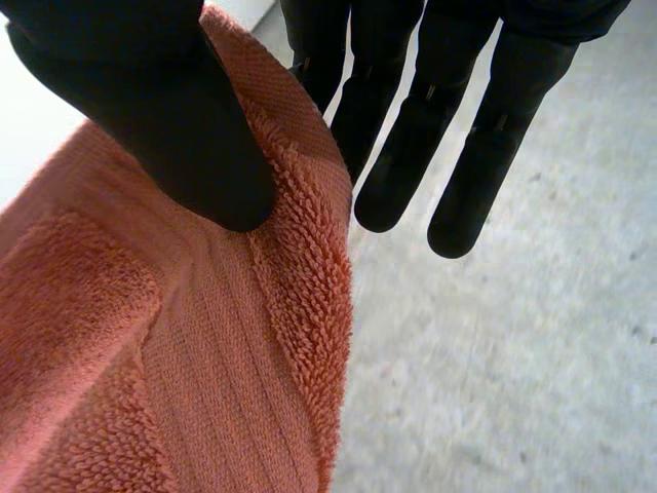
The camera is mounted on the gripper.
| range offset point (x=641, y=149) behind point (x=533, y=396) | 5.5 inches. |
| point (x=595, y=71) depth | 33.1 inches. |
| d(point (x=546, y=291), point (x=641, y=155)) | 13.1 inches. |
